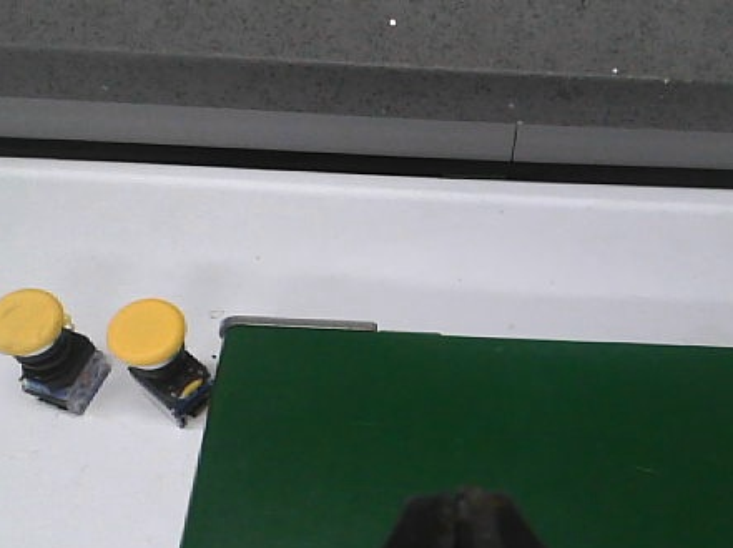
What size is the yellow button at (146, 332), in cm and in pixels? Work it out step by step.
Actual span ≈ 3.6 cm
Edge pixels: (108, 332), (185, 332)
Span in the image = 185 - 108 = 77 px
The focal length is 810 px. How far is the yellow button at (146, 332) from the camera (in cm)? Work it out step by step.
Depth = focal length * actual span / span in the image = 810 * 3.6 / 77 = 37.9 cm
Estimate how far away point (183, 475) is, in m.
0.444
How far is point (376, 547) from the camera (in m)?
0.360
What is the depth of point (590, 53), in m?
0.476
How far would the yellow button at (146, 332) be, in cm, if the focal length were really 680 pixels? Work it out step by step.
Depth = focal length * actual span / span in the image = 680 * 3.6 / 77 = 31.8 cm
